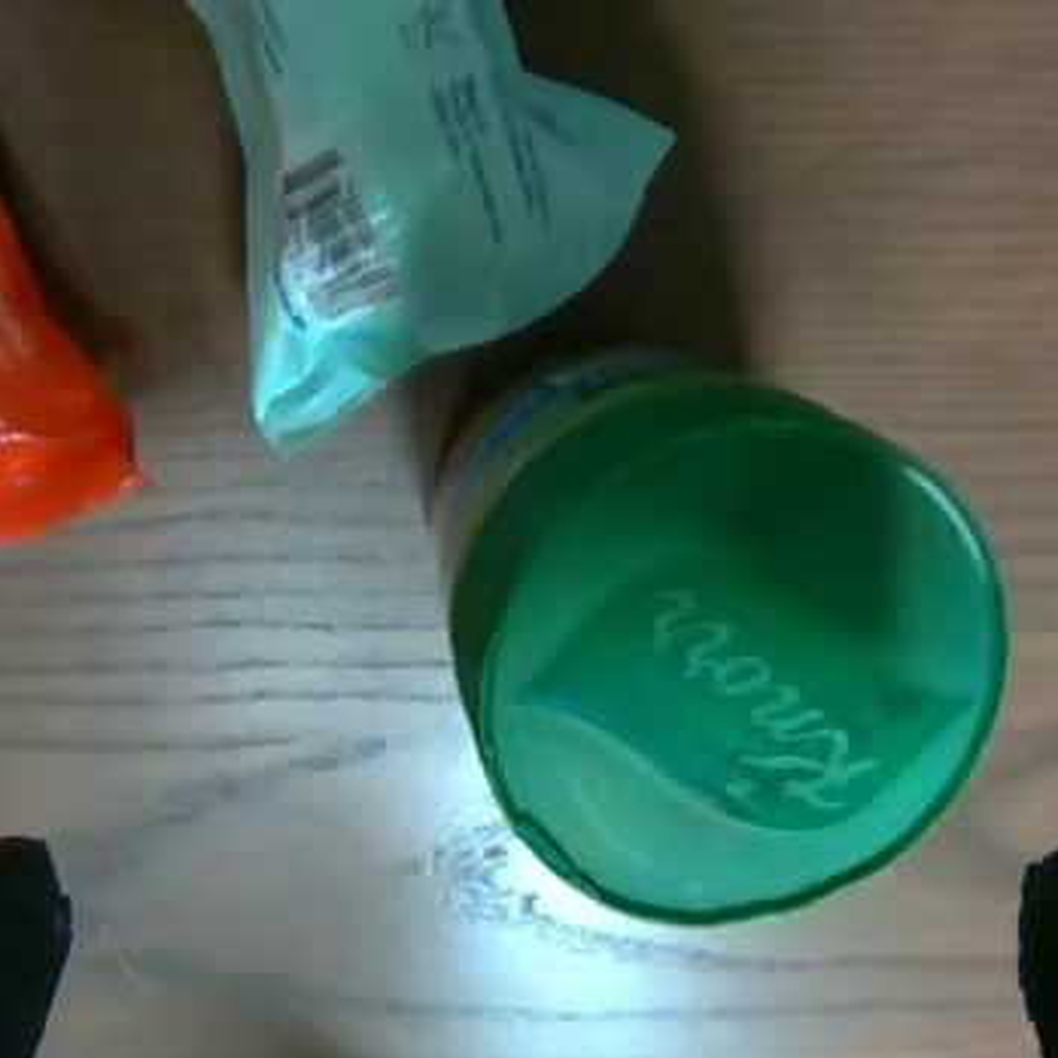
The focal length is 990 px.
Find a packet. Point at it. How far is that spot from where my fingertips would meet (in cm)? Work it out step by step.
Where the fingertips would meet: pixel (528, 898), depth ≈ 9.5 cm
Packet: pixel (448, 171), depth ≈ 13.1 cm
Forward = object depth - fingertip depth = 13.1 - 9.5 = 3.6 cm
Right of the fingertips ≈ -1.1 cm
Down from the fingertips ≈ -8.4 cm
Distance = √(forward² + right² + down²) = √(3.6² + (-1.1)² + (-8.4)²) = 9.2 cm
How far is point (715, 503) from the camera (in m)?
0.109
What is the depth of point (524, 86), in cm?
14.3
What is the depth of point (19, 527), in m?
0.153
